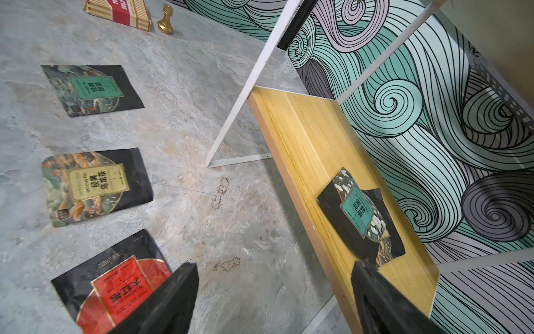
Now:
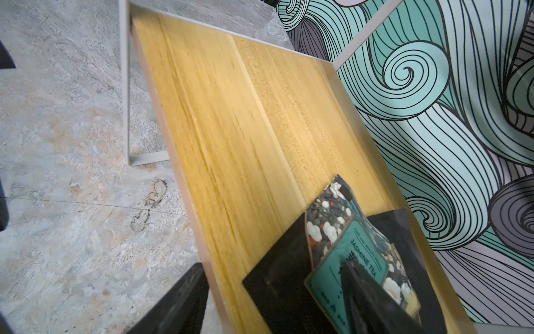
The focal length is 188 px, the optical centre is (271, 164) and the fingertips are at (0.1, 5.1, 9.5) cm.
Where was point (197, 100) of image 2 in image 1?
[279, 127]
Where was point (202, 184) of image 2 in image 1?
[288, 162]
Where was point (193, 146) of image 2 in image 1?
[282, 147]
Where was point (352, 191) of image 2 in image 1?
[352, 175]
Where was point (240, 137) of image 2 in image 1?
[298, 144]
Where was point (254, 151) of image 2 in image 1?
[304, 151]
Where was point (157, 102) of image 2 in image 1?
[267, 128]
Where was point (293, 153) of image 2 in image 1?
[321, 152]
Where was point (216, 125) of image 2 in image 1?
[288, 139]
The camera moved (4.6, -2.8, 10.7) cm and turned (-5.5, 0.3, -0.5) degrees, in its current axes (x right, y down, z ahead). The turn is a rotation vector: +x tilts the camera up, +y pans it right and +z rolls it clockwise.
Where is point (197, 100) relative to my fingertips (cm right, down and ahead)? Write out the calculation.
Match in image 1: (279, 127)
Lens distortion: small
Without the rotation = (279, 127) rotated by (5.5, -0.3, 0.5) degrees = (279, 108)
Disparity in x = 279 - 197 = 82 px
Pixels from centre = 279 - 271 = 8 px
Depth = (focal length × move right - pixels from centre × move ahead) / disparity = (188 × 4.6 - 8 × 10.7) / 82 = (864.8 - 85.6) / 82 = 779.2 / 82 = 9.5 cm
Right of the camera = (x - centre x) × depth / focal length = (197 - 271) × 9.5 / 188 = -3.7 cm
Down from the camera = (y - centre y) × depth / focal length = (100 - 164) × 9.5 / 188 = -3.2 cm
From the fingertips = (right, down, depth) - fingertips = (-3.7, -3.2, 9.5) - (0.1, 5.1, 9.5) = (-3.8, -8.3, 0.0) cm
Between the fingers? no
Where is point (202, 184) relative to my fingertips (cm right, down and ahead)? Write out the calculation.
Match in image 1: (288, 162)
Lens distortion: small
Without the rotation = (288, 162) rotated by (5.5, -0.3, 0.5) degrees = (287, 144)
Disparity in x = 287 - 202 = 85 px
Pixels from centre = 287 - 271 = 16 px
Depth = (focal length × move right - pixels from centre × move ahead) / disparity = (188 × 4.6 - 16 × 10.7) / 85 = (864.8 - 171.2) / 85 = 693.6 / 85 = 8.2 cm
Right of the camera = (x - centre x) × depth / focal length = (202 - 271) × 8.2 / 188 = -3.0 cm
Down from the camera = (y - centre y) × depth / focal length = (184 - 164) × 8.2 / 188 = 0.9 cm
From the fingertips = (right, down, depth) - fingertips = (-3.0, 0.9, 8.2) - (0.1, 5.1, 9.5) = (-3.1, -4.2, -1.3) cm
Between the fingers? no
